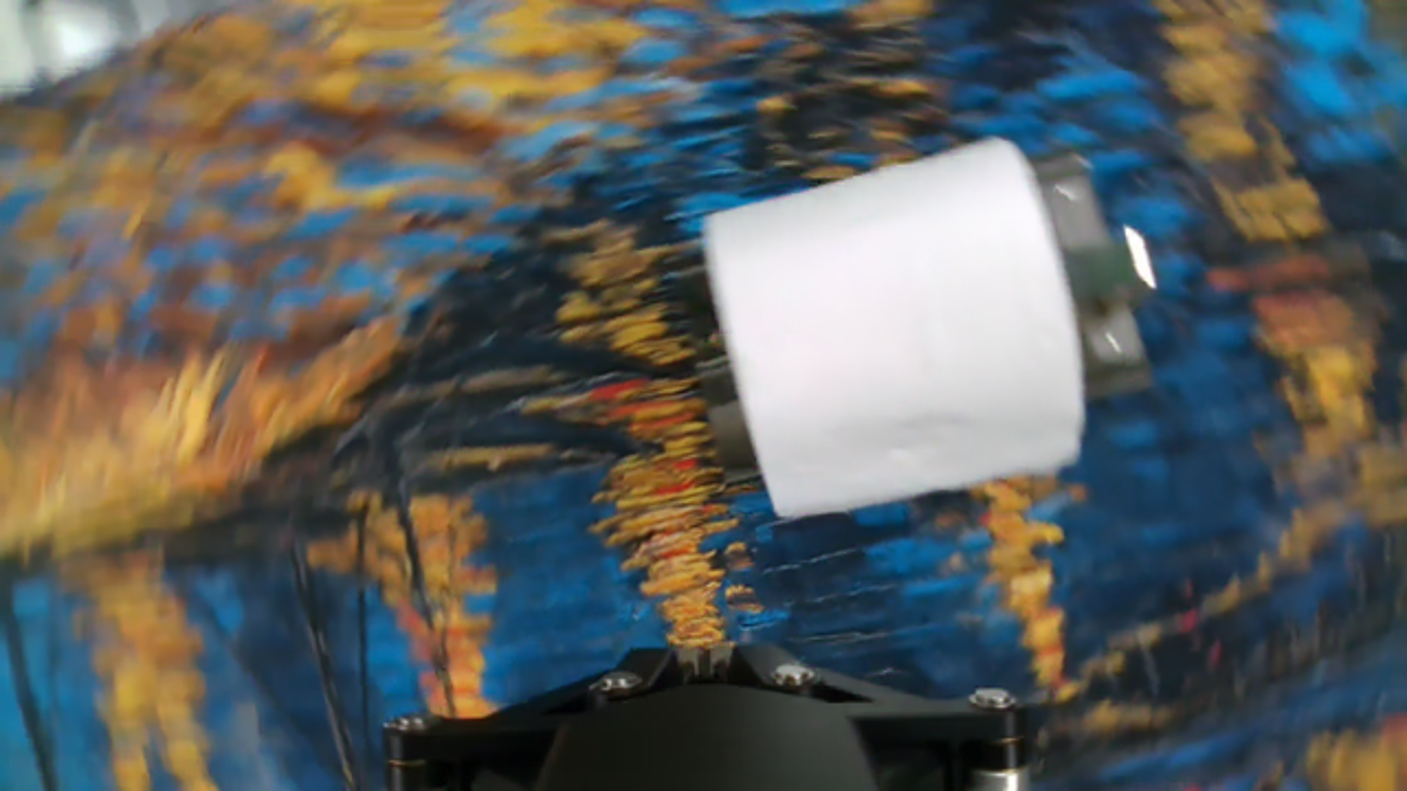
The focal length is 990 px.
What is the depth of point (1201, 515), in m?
0.418
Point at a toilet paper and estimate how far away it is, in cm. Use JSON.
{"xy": [895, 306], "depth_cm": 32.0}
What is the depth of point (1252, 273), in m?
0.417
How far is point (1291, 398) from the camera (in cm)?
41.5
